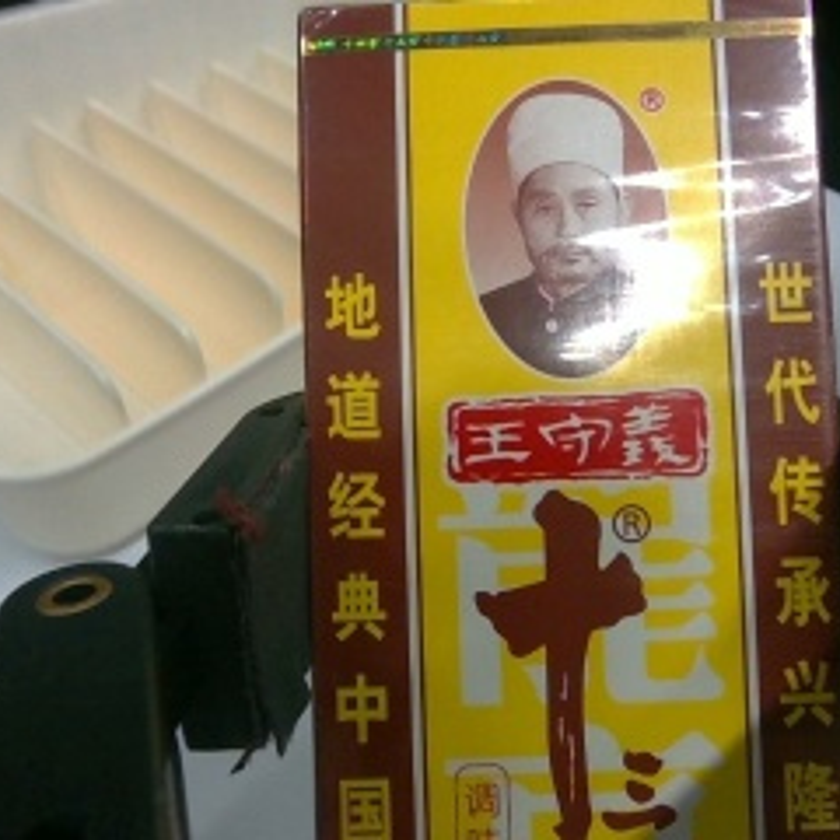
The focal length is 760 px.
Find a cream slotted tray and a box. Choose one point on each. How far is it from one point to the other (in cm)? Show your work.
Cream slotted tray: at (26, 162), depth ≈ 26.4 cm
Box: at (582, 666), depth ≈ 7.5 cm
Gap in the image plane ≈ 20.7 cm
Depth gap = 26.4 - 7.5 = 18.9 cm
Straight-line distance = √(gap in the image plane² + depth gap²) = √(20.7² + 18.9²) = 28.0 cm
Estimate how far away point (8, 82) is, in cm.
25.1
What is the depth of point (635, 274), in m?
0.077
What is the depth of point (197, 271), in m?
0.240
